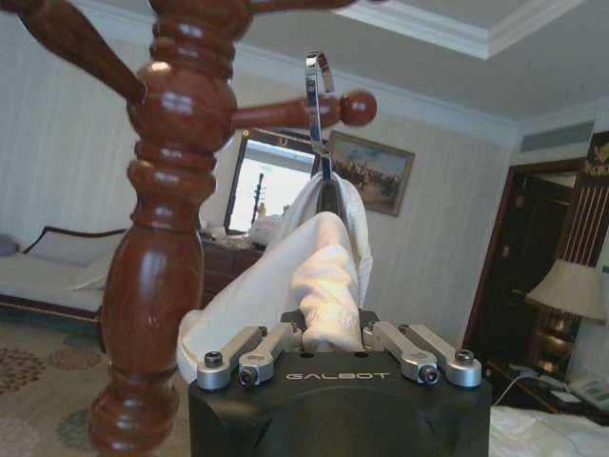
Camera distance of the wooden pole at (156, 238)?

1.0 feet

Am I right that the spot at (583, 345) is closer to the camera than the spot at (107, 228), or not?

Yes

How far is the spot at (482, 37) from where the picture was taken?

8.0 feet

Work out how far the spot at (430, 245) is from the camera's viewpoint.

11.8 feet

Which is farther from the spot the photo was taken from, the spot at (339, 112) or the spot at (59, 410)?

The spot at (59, 410)

